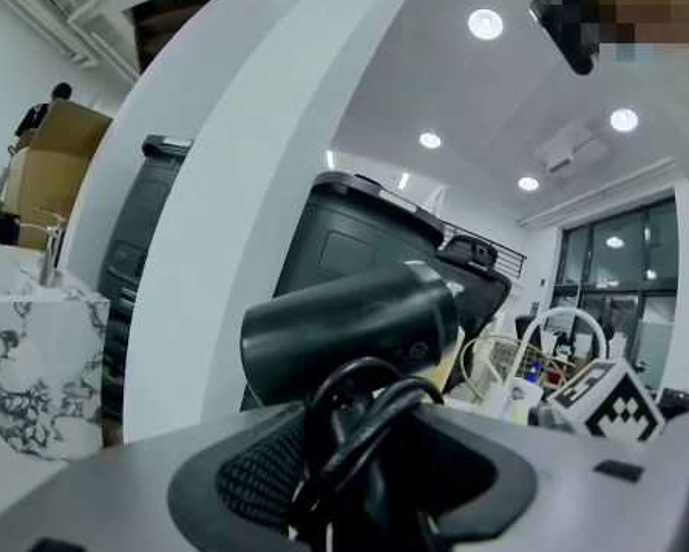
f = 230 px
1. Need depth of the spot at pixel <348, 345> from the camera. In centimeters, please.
Approximately 11.8 cm.
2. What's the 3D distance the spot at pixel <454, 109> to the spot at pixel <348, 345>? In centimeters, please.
Approximately 565.9 cm.
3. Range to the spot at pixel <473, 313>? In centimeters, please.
Approximately 113.1 cm.
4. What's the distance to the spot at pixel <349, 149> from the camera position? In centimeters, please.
Approximately 573.5 cm.
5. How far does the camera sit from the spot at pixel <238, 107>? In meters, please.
Approximately 0.414 m.
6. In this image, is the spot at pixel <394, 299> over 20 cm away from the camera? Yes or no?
No.
